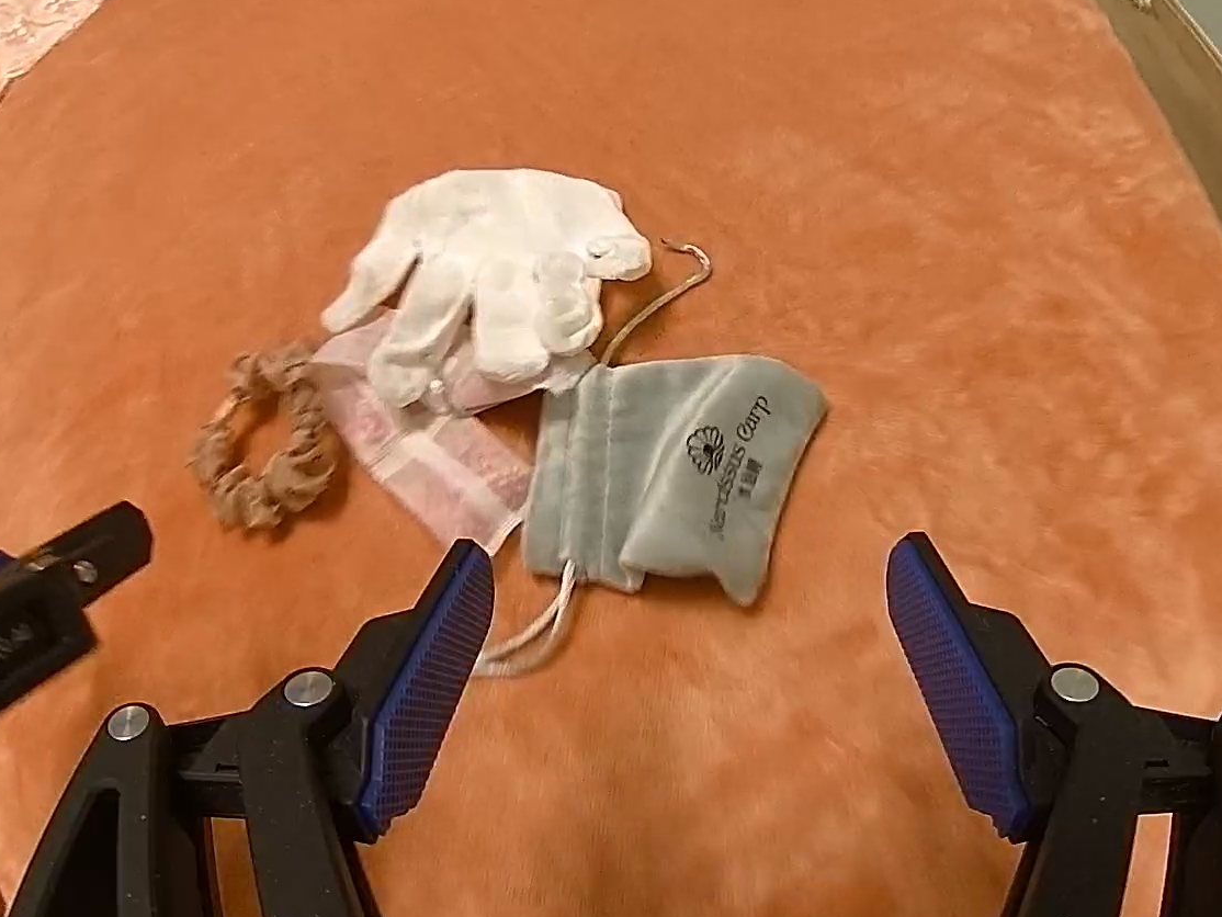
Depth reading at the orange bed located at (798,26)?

roughly 34.1 cm

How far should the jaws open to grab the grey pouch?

roughly 7.8 cm

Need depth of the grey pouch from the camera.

roughly 18.4 cm

